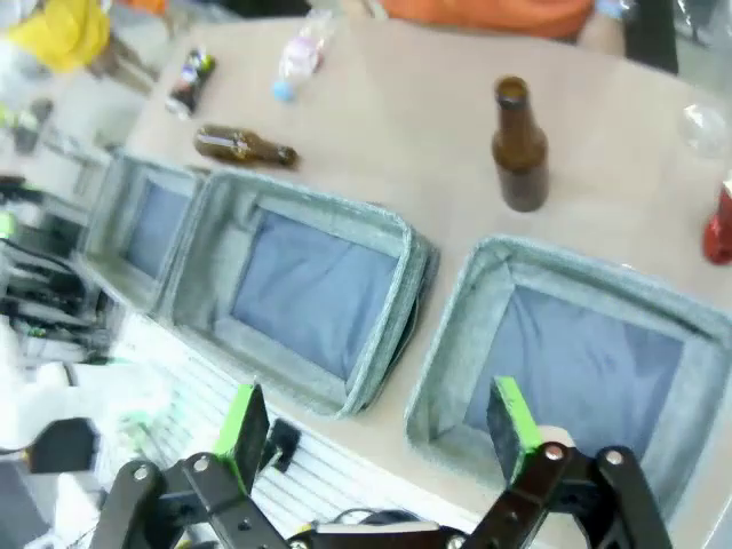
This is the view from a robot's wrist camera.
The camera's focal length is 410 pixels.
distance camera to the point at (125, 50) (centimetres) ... 171.9
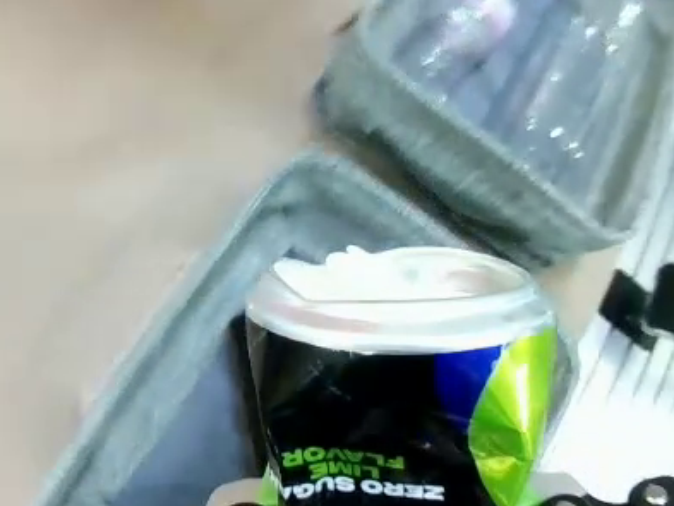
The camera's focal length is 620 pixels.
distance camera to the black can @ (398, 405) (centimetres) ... 9.8
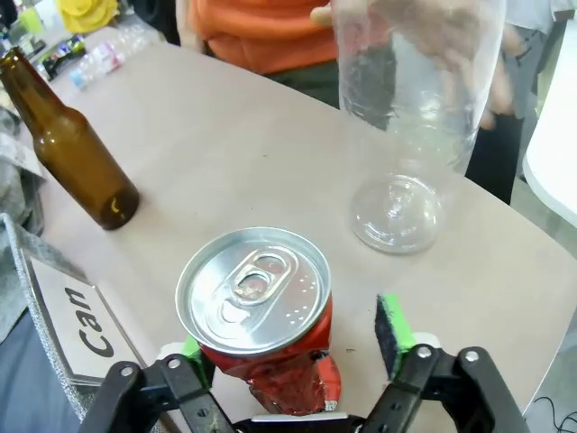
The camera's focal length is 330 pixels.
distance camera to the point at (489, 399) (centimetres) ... 6.9
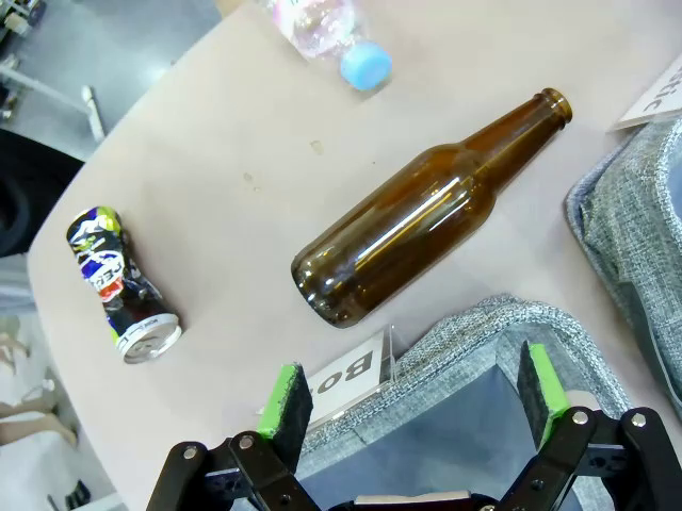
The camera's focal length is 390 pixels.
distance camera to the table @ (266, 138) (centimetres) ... 28.5
